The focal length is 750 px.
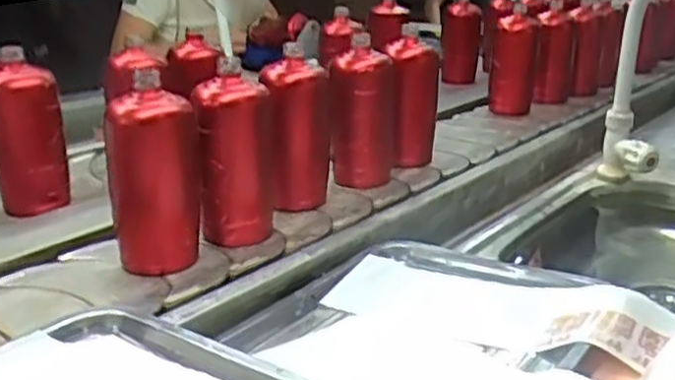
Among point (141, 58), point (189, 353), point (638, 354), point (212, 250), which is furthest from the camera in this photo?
point (141, 58)

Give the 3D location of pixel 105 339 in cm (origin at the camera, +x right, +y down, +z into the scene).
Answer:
(-17.0, 10.9, 55.4)

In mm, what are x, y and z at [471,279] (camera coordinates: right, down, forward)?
(131, 87, 733)

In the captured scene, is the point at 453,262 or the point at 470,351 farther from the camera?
the point at 453,262

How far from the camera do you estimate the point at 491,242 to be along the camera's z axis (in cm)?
86.7

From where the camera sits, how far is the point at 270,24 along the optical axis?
2.355 metres

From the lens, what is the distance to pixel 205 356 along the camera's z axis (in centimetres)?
50.5

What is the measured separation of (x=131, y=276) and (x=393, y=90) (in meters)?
0.425

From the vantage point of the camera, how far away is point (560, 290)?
697 millimetres

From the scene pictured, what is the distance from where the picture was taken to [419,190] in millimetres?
948

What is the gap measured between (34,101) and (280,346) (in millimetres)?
430

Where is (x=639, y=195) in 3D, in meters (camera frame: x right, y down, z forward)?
(0.421, 0.008, 1.048)

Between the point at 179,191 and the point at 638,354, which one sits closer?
the point at 638,354

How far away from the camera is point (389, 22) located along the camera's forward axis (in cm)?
131.9

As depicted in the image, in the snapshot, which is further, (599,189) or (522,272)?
(599,189)

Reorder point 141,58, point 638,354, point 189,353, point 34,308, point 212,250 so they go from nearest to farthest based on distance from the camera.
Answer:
1. point 189,353
2. point 638,354
3. point 34,308
4. point 212,250
5. point 141,58

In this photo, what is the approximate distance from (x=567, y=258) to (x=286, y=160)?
1.346ft

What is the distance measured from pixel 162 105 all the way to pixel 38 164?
254 millimetres

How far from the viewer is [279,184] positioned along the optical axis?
2.872 ft

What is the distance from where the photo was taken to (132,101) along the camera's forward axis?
2.364 feet

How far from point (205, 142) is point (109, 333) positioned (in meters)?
0.270

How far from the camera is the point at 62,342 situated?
55.0cm

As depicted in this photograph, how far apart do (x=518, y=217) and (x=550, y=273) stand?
257 millimetres
